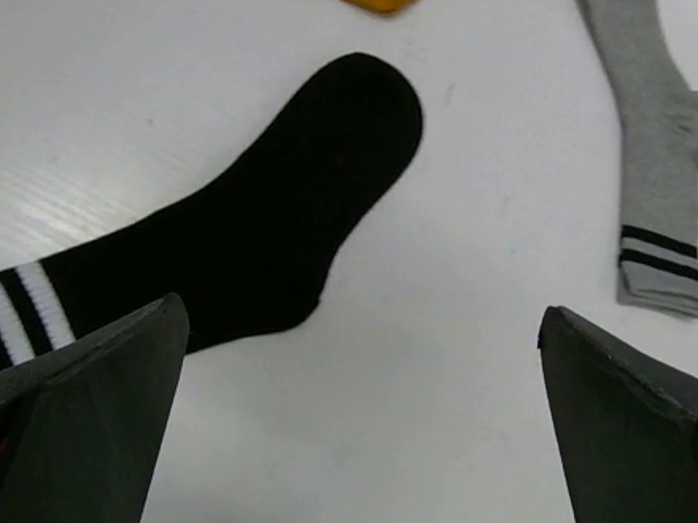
Can you tell if the point at (562, 353) is closer to the camera than the point at (450, 97)? Return a boolean.
true
Along the viewing direction, how far away is the point at (35, 285)?
313 millimetres
Estimate, in the real 3D scene, the distance from the point at (611, 407) to the point at (445, 140).
332 millimetres
